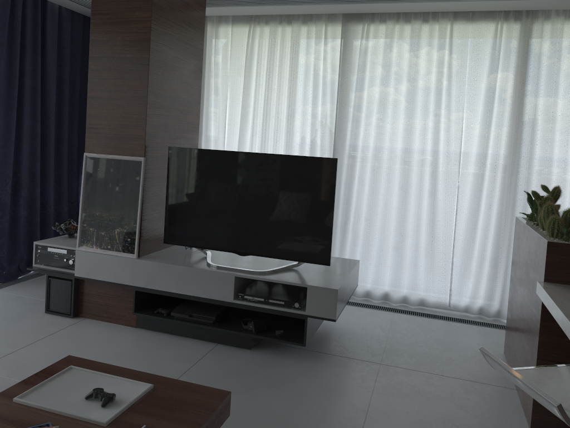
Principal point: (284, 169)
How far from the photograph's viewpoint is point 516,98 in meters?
4.03

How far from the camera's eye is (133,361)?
2949mm

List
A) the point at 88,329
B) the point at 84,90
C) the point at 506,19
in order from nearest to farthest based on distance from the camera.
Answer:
the point at 88,329 → the point at 506,19 → the point at 84,90

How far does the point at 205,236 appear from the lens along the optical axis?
3455 mm

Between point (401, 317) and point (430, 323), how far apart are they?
0.23 m

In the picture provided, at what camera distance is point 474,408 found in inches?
105

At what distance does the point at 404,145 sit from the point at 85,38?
3.45m

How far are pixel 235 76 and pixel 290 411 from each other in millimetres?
3178

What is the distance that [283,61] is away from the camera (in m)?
4.67

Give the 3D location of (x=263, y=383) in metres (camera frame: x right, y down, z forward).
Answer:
(-0.12, 1.21, 2.79)

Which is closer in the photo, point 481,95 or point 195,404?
point 195,404

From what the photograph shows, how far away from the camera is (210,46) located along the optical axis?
15.9 feet

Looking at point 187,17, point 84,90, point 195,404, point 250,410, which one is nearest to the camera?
point 195,404

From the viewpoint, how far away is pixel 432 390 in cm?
283

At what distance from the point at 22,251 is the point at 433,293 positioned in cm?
375

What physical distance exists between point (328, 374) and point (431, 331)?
1.20 metres

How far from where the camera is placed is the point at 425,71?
428 centimetres

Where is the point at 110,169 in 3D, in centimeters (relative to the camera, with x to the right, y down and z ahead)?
(-124, -1, 348)

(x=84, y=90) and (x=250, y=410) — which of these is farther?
(x=84, y=90)

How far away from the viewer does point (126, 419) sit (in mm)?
1755

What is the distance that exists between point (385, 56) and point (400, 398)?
278 centimetres

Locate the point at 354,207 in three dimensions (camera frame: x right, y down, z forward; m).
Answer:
(0.64, 0.34, 4.49)

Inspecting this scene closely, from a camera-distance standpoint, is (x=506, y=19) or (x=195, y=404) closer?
(x=195, y=404)
